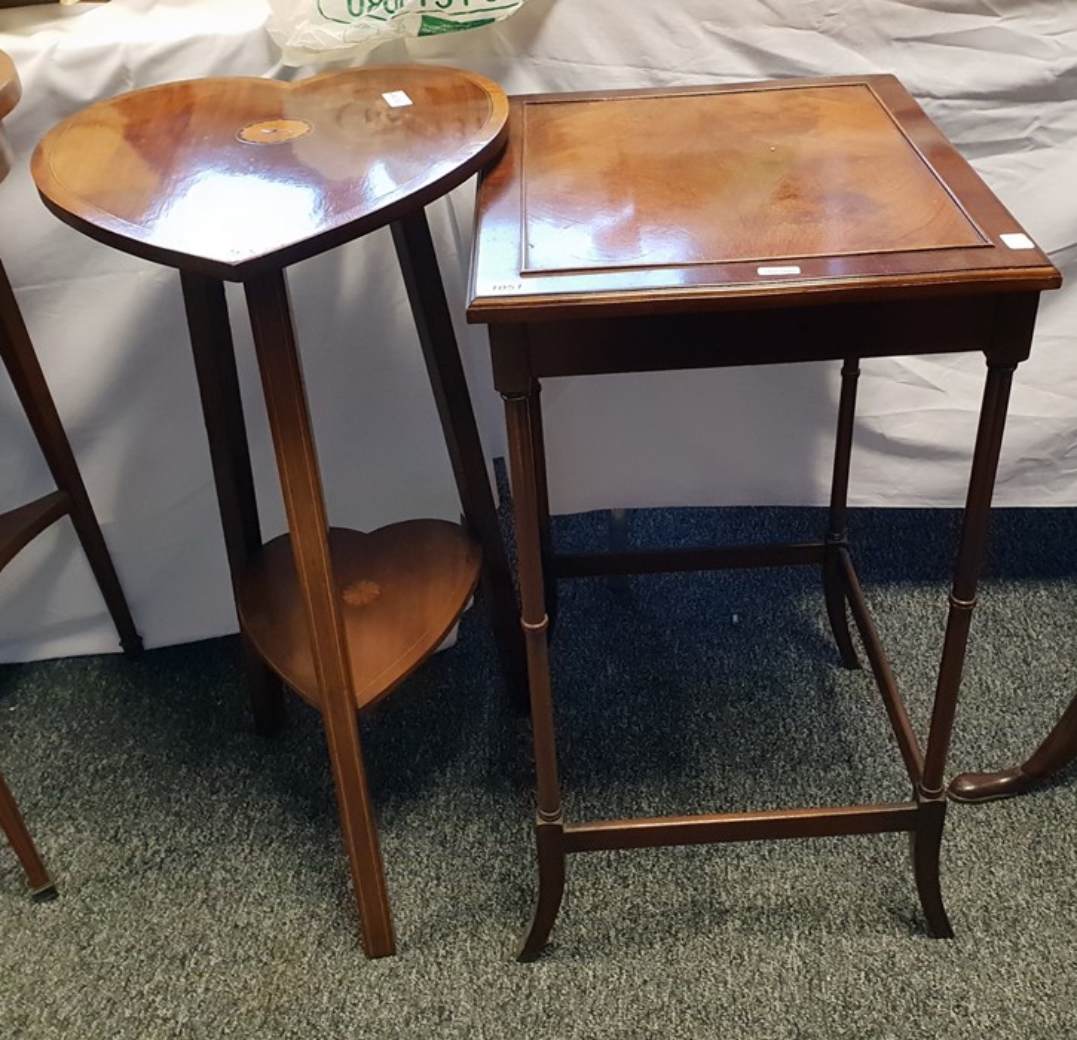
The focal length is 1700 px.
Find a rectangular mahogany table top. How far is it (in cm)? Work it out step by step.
Location: (736, 205)
Opposite edges: (482, 205), (999, 205)
Span in the image = 999 − 482 = 517 px
True span ≈ 42.8 cm
Depth = focal length × true span / span in the image = 1700 × 42.8 / 517 = 140.7 cm
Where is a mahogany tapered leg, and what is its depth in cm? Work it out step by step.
Location: (321, 598)
Opposite edges: (262, 277), (381, 954)
Span in the image = √((381 − 262)² + (954 − 277)²) = 687 px
True span ≈ 61.6 cm
Depth = focal length × true span / span in the image = 1700 × 61.6 / 687 = 152.4 cm
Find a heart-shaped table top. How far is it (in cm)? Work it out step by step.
Location: (268, 164)
Opposite edges: (40, 190), (504, 128)
Span in the image = √((504 − 40)² + (190 − 128)²) = 468 px
True span ≈ 39.9 cm
Depth = focal length × true span / span in the image = 1700 × 39.9 / 468 = 144.9 cm
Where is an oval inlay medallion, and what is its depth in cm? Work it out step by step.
Location: (274, 131)
Opposite edges: (236, 135), (312, 127)
Span in the image = √((312 − 236)² + (135 − 127)²) = 76 px
True span ≈ 6.8 cm
Depth = focal length × true span / span in the image = 1700 × 6.8 / 76 = 152.1 cm
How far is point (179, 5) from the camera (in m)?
1.743
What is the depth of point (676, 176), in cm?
146.2
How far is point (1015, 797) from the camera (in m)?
1.799
